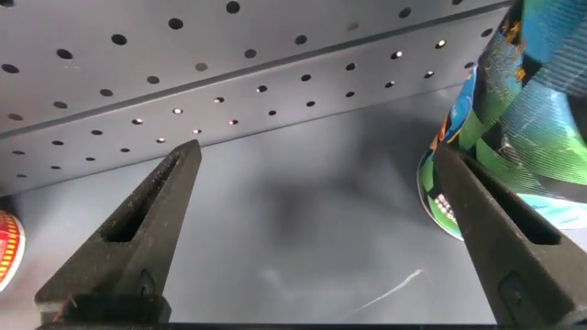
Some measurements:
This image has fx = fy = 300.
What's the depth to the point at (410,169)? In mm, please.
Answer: About 169mm.
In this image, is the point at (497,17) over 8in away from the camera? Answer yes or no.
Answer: no
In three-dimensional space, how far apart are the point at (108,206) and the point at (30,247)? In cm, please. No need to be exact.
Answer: Best guess: 6cm.
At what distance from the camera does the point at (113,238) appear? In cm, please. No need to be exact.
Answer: Around 8cm.
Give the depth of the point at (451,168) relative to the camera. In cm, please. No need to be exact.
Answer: Maybe 11cm.
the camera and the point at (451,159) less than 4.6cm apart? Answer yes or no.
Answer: no
